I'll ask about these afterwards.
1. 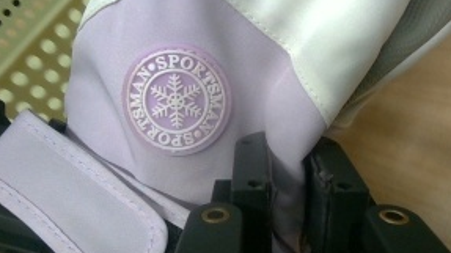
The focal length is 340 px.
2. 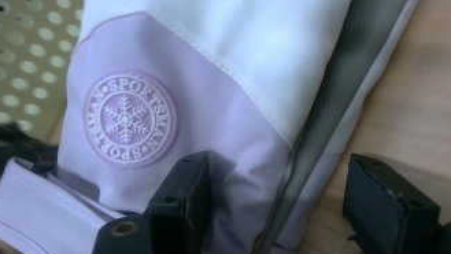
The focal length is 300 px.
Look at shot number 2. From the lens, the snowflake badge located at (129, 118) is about 3.7 inches away.
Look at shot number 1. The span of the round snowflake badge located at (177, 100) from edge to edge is 1.1 inches.
